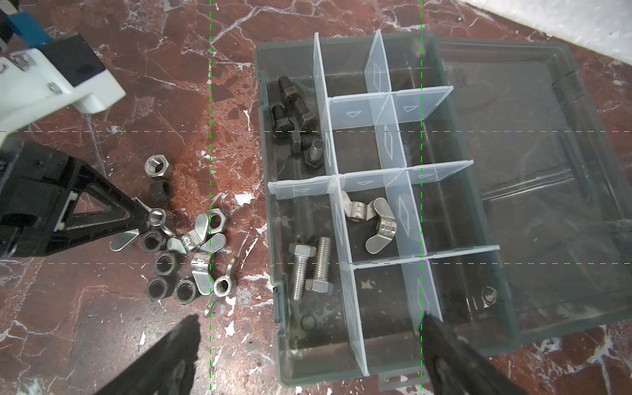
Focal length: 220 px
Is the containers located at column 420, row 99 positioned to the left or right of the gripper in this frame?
Right
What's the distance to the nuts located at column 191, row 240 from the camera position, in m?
Approximately 0.219 metres
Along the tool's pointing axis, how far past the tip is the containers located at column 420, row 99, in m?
Approximately 0.185 metres
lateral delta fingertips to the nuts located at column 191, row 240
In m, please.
0.112 metres left
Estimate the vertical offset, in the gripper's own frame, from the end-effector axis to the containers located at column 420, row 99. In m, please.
0.070 metres up
